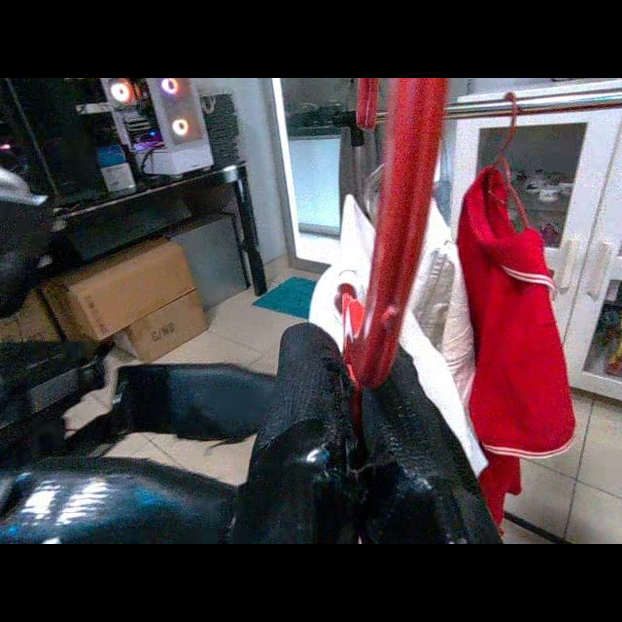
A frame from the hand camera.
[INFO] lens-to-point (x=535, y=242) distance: 43.9 centimeters
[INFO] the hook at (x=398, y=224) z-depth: 6.0 centimeters
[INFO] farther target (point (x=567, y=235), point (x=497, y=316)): point (x=567, y=235)
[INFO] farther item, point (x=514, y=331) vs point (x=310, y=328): point (x=514, y=331)
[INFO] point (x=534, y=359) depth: 44.5 centimeters
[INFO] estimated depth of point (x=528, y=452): 47.3 centimeters
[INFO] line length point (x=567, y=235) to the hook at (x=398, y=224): 113.4 centimeters
